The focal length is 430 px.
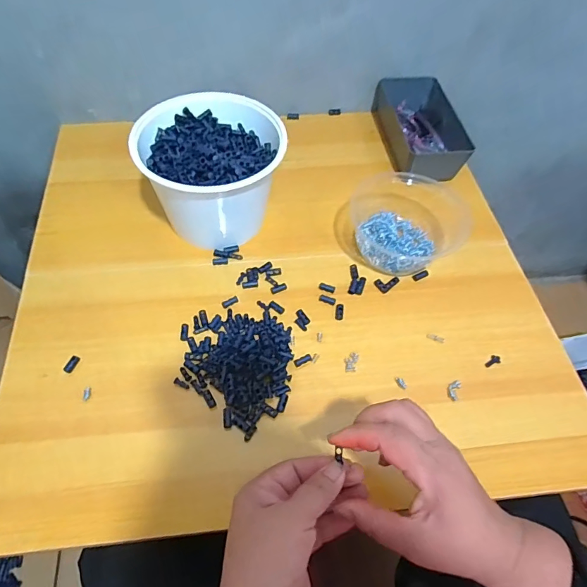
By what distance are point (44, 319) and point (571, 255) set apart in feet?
3.82

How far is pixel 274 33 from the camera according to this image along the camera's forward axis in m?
0.62

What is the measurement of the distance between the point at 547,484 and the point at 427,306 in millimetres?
215

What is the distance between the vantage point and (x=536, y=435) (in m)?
0.42

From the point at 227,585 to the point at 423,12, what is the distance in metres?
0.71

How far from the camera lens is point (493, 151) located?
33.47 inches

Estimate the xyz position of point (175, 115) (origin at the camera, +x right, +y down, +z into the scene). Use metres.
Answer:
(-0.140, -0.207, 0.518)

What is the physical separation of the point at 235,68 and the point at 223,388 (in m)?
0.47

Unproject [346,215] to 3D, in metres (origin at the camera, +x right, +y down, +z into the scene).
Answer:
(0.066, -0.096, 0.561)

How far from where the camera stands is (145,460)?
374 millimetres

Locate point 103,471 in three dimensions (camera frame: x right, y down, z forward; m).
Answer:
(-0.174, 0.163, 0.365)

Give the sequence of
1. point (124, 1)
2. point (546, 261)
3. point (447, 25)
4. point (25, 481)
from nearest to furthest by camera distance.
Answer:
1. point (25, 481)
2. point (124, 1)
3. point (447, 25)
4. point (546, 261)

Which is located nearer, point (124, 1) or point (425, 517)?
point (425, 517)

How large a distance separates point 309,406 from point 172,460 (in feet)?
0.46

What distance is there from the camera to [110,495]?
0.35 meters

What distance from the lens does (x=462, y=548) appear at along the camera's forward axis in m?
0.26

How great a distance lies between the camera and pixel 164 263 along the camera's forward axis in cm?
51.6

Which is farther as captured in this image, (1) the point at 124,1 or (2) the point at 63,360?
(1) the point at 124,1

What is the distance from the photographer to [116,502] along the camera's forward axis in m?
0.35

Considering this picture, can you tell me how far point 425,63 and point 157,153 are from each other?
1.409 ft

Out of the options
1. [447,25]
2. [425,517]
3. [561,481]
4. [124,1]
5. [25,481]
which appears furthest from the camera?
[447,25]

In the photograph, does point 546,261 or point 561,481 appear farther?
point 546,261

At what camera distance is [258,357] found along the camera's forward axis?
43.5cm
